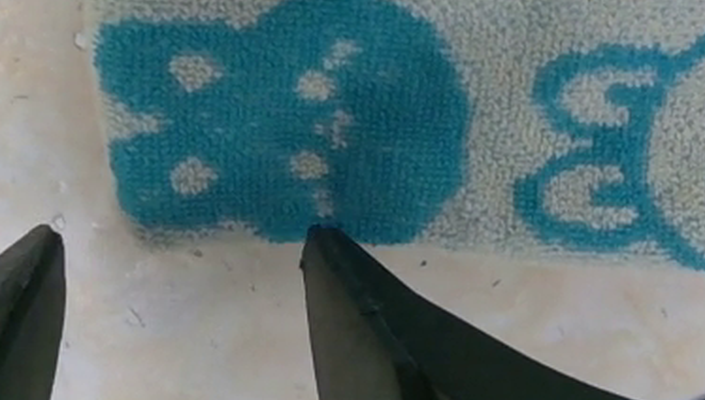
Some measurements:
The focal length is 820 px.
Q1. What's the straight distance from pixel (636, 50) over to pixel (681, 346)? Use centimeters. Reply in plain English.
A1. Looks like 7.9 cm.

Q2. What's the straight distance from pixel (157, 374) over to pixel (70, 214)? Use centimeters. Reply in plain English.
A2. Looks like 4.3 cm.

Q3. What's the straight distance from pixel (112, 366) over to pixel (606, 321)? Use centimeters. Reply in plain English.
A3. Looks like 10.9 cm.

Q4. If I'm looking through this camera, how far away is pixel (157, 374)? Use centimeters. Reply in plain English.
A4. Around 18.0 cm.

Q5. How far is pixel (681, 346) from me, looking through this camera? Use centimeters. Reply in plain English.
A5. Around 20.1 cm.

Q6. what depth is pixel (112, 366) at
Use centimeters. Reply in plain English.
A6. Approximately 17.7 cm.

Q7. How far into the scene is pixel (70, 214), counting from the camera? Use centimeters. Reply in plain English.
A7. Roughly 16.1 cm.

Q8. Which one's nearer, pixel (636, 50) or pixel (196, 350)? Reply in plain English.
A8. Pixel (636, 50) is nearer the lens.

